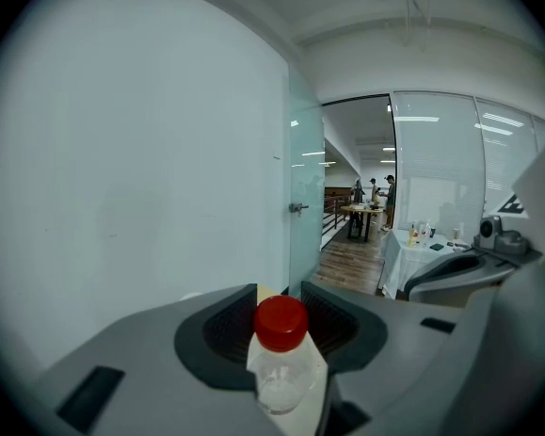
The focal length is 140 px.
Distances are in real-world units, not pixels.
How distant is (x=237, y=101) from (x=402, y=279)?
1757 millimetres

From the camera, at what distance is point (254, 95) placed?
805mm

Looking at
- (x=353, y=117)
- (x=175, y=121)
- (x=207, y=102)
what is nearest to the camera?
(x=175, y=121)

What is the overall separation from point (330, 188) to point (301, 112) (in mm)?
3396

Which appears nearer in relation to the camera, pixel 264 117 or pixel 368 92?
pixel 264 117

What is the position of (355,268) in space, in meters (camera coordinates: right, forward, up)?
(1.263, 1.928, -0.792)

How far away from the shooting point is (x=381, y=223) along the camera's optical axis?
400.0 cm

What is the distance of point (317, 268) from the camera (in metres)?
1.981

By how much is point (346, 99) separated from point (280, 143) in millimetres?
1271

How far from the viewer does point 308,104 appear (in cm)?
127.7

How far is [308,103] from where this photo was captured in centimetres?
127.1

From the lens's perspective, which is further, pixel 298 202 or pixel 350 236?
pixel 350 236

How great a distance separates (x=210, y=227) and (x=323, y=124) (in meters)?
1.894

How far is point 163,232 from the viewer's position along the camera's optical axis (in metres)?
0.551

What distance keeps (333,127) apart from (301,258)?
2.768 metres

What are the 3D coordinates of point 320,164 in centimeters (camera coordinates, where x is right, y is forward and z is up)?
(59.4, 163.7, 66.7)

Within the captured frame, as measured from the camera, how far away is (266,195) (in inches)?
42.01

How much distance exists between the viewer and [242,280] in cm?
97.2

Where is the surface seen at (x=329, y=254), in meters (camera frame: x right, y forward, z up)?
(1.051, 2.461, -0.683)

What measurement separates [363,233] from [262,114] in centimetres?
387.5

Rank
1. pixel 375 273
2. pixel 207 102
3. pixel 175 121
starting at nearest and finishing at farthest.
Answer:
1. pixel 175 121
2. pixel 207 102
3. pixel 375 273

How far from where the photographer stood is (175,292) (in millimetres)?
604

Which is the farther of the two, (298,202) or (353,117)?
(353,117)
